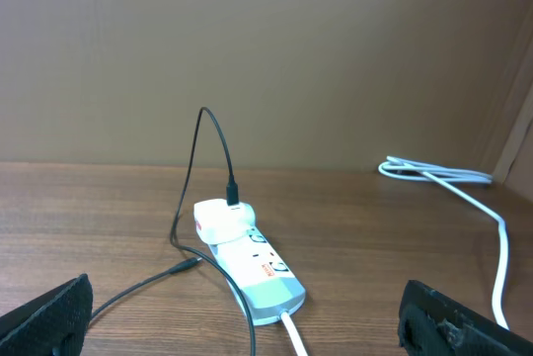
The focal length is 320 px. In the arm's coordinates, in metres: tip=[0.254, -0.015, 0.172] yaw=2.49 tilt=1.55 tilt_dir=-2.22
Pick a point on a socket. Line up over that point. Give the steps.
Socket: at (265, 272)
Going straight down, the gripper lands: below the picture
Gap right in the picture ≈ 0.026 m
Gap up in the picture ≈ 0.191 m
Picture right, in the arm's axes = (cos(yaw), sin(yaw)) = (cos(2.49), sin(2.49)) = (-0.795, 0.606)
Picture up, in the arm's axes = (-sin(yaw), cos(yaw)) = (-0.606, -0.795)
Move = gap right · picture right + gap up · picture up = 0.026 · (-0.795, 0.606) + 0.191 · (-0.606, -0.795) = (-0.136, -0.136) m
Target = tip + move = (0.254, -0.015) + (-0.136, -0.136) = (0.118, -0.151) m
Distance to move = √((-0.136)² + (-0.136)²) = 0.192 m
Lined up to begin with (within 0.02 m)? 0.192 ≥ 0.02, so no
